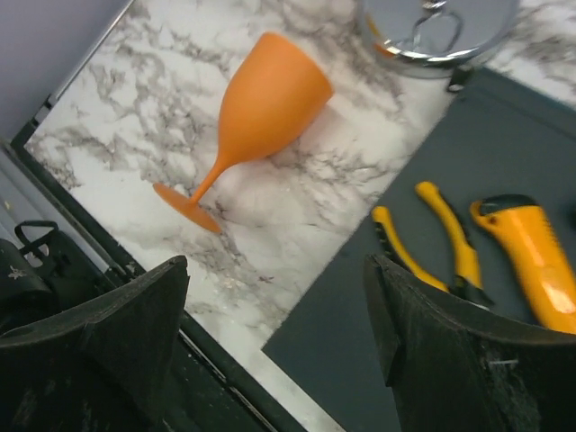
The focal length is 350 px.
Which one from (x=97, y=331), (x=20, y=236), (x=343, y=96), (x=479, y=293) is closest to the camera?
(x=97, y=331)

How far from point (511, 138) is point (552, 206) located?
58 mm

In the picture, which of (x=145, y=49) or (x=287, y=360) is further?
(x=145, y=49)

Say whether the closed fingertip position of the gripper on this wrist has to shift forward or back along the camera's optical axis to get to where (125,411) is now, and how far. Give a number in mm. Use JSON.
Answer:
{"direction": "back", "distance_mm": 55}

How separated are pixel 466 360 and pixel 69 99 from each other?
1.724 ft

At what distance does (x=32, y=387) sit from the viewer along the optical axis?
0.06 metres

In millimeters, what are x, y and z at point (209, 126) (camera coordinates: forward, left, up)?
(385, 89, 101)

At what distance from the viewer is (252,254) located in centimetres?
34.4

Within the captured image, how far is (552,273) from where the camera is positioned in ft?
0.73

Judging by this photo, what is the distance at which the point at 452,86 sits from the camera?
1.055 feet

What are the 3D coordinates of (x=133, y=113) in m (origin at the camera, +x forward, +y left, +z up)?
(0.415, 0.186, 0.124)

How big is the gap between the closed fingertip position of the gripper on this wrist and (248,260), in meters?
0.20

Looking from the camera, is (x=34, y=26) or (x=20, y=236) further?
(x=34, y=26)

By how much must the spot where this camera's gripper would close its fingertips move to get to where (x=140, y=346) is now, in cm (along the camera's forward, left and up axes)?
(-4.5, 3.9, -1.8)

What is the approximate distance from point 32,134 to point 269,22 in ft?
1.10

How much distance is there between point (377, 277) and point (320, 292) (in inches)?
5.81

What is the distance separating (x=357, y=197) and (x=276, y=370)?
6.84 inches

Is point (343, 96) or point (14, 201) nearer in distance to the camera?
point (343, 96)

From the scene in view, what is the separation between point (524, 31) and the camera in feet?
1.05

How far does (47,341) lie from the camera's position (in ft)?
0.22

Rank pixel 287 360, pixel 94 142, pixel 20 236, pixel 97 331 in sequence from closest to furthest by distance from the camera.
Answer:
pixel 97 331, pixel 287 360, pixel 20 236, pixel 94 142

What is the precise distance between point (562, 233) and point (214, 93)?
0.35 m

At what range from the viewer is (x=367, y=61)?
352 mm

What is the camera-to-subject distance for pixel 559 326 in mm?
218

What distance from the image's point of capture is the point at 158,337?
11.7 cm

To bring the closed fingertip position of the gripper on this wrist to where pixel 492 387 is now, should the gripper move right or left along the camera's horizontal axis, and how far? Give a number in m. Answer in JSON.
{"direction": "right", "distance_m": 0.039}

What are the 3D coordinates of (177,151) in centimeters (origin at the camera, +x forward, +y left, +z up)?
(38.9, 12.5, 7.4)
